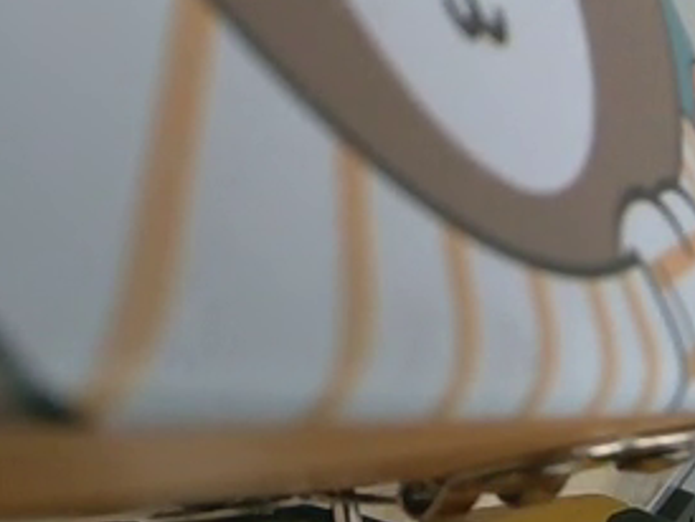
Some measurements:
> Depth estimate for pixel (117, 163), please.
0.042 metres
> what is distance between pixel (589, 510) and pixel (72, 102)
0.113 metres
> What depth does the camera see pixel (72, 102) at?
0.042 metres
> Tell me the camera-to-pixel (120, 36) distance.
0.044 metres
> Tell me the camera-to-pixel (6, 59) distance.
0.040 metres
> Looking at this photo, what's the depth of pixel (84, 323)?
0.039 metres
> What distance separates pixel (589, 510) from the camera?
0.138 metres
